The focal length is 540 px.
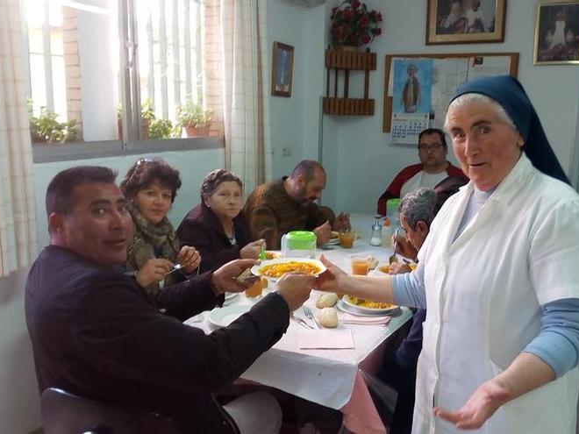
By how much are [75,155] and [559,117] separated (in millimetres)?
3685

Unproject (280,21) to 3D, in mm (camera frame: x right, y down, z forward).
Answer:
(-71, -1546, 4286)

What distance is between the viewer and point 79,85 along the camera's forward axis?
2819mm

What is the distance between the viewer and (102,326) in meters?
1.17

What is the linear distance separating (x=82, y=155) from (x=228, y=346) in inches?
70.0

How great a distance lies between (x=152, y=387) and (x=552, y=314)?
91 cm

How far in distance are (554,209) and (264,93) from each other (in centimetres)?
290

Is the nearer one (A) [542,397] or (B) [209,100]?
(A) [542,397]

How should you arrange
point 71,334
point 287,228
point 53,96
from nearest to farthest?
point 71,334 → point 53,96 → point 287,228

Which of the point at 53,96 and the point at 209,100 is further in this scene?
the point at 209,100

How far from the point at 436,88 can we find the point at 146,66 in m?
2.60

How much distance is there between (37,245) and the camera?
2376 millimetres

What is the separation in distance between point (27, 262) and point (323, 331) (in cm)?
130

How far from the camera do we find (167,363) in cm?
121

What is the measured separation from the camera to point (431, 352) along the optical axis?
137 cm

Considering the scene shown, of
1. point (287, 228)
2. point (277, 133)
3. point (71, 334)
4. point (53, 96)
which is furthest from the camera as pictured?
point (277, 133)

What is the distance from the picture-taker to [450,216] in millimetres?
1406

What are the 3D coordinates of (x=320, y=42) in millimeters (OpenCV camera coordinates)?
(270, -1506, 4660)

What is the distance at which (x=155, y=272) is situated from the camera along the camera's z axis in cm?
190

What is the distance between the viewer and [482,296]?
1211mm

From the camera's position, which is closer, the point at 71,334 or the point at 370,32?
the point at 71,334

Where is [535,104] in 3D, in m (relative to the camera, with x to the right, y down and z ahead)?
(2.05, -0.94, 4.42)

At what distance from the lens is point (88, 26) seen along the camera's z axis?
2.83 m
